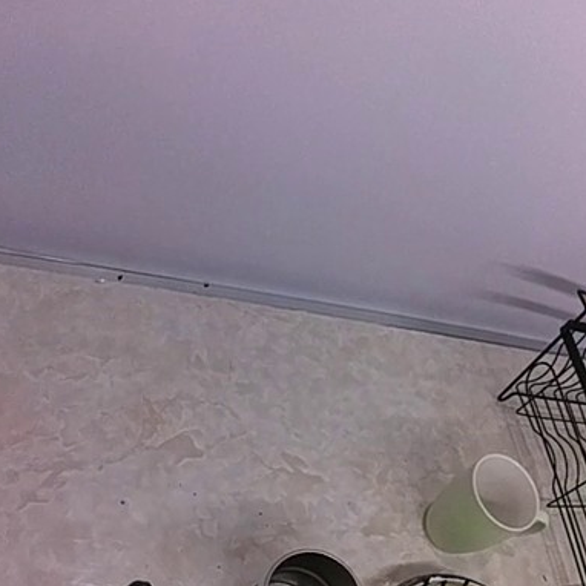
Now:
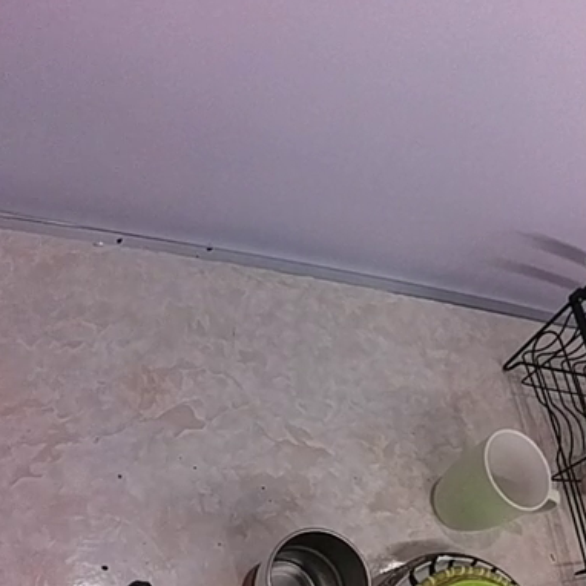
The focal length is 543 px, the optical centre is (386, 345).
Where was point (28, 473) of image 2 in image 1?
[35, 498]
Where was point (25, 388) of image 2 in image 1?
[31, 418]
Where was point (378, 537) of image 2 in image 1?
[372, 560]
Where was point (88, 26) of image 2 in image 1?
[88, 73]
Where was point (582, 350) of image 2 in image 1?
[574, 379]
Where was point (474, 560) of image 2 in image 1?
[466, 581]
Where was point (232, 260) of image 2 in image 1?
[229, 295]
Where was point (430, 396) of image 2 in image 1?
[422, 424]
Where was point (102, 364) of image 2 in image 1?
[105, 395]
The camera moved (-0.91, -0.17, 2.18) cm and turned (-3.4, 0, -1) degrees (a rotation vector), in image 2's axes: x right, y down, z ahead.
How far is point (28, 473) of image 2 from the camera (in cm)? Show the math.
Match in image 1: (35, 498)
Lens distortion: too large to triangulate
Depth by eye ≈ 35.0 cm
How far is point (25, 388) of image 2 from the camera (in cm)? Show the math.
Match in image 1: (31, 418)
Lens distortion: too large to triangulate
Depth by eye ≈ 38.2 cm
